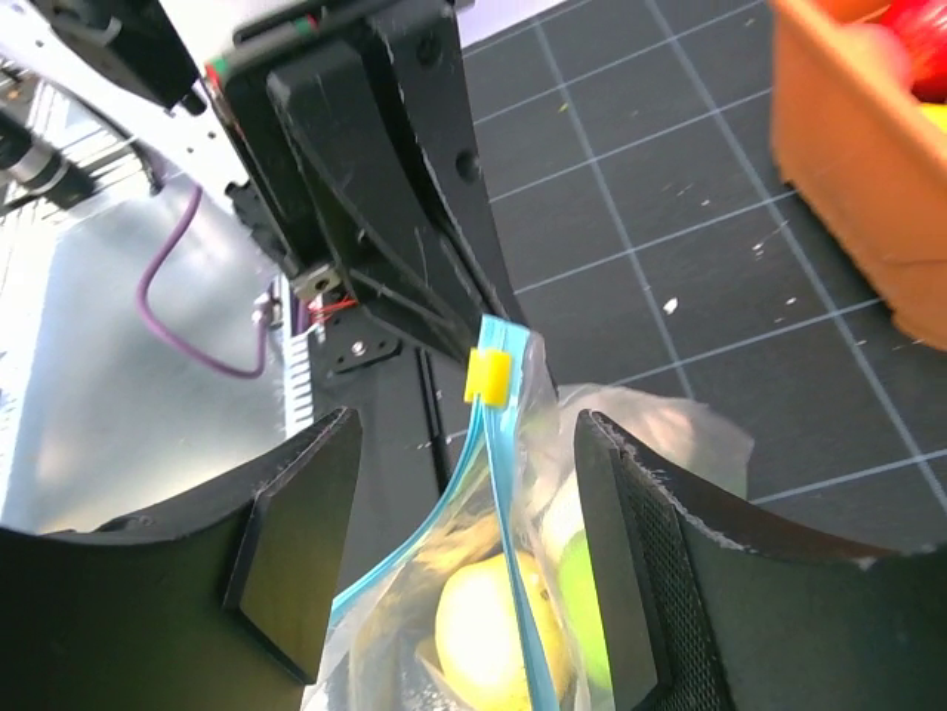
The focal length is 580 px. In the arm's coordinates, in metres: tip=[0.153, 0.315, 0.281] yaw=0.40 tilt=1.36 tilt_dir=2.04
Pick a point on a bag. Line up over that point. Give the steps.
Bag: pixel (478, 618)
Where the gripper would land: (602, 560)
Gap right in the image ≈ -0.051 m
Gap up in the image ≈ -0.038 m
Image right, in the arm's axes = (cos(yaw), sin(yaw)) = (cos(0.40), sin(0.40)) = (0.921, 0.389)
Image up, in the arm's axes = (-sin(yaw), cos(yaw)) = (-0.389, 0.921)
Move = gap right * image right + gap up * image up = -0.051 * (0.921, 0.389) + (-0.038) * (-0.389, 0.921) = (-0.032, -0.055) m
New position = tip + move = (0.153, 0.315) + (-0.032, -0.055) = (0.121, 0.260) m
Distance to move = sqrt((-0.032)^2 + (-0.055)^2) = 0.064 m
Already lined up (within 0.02 m)? 0.064 >= 0.02, so no
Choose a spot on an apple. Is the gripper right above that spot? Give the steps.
Apple: pixel (922, 25)
Where the gripper would land: (602, 560)
Gap right in the image ≈ 0.237 m
Gap up in the image ≈ 0.291 m
Image right, in the arm's axes = (cos(yaw), sin(yaw)) = (cos(0.40), sin(0.40)) = (0.921, 0.389)
Image up, in the arm's axes = (-sin(yaw), cos(yaw)) = (-0.389, 0.921)
Move = gap right * image right + gap up * image up = 0.237 * (0.921, 0.389) + 0.291 * (-0.389, 0.921) = (0.105, 0.360) m
New position = tip + move = (0.153, 0.315) + (0.105, 0.360) = (0.258, 0.675) m
Distance to move = sqrt(0.105^2 + 0.360^2) = 0.375 m
Lined up (within 0.02 m)? 0.375 >= 0.02, so no
